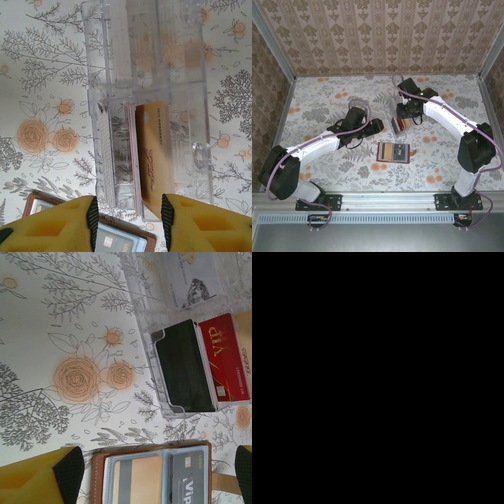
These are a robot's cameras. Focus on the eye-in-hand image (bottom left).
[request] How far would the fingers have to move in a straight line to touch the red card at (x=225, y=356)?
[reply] 14.5 centimetres
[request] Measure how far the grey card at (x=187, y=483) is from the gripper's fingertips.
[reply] 16.5 centimetres
